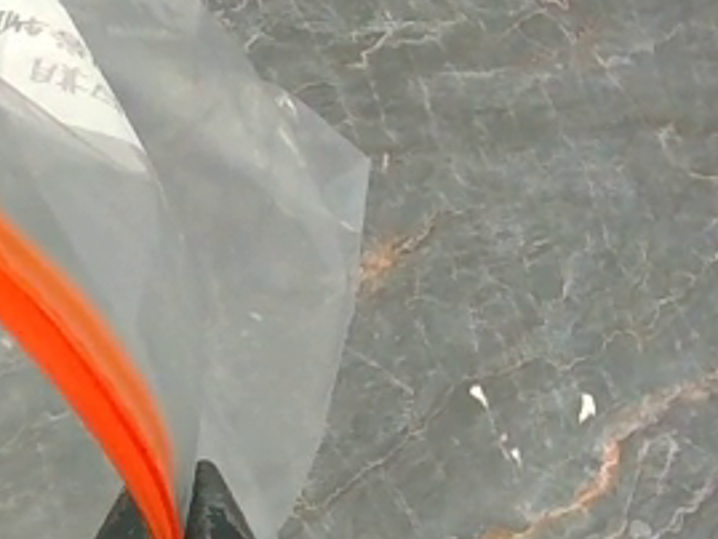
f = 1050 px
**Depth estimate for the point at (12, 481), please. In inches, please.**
10.6

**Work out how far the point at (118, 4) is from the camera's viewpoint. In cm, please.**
32.9

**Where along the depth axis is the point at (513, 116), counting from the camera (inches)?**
16.1

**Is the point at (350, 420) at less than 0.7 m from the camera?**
Yes.

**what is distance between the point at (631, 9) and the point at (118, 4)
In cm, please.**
22.9

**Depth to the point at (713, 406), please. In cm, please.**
42.1

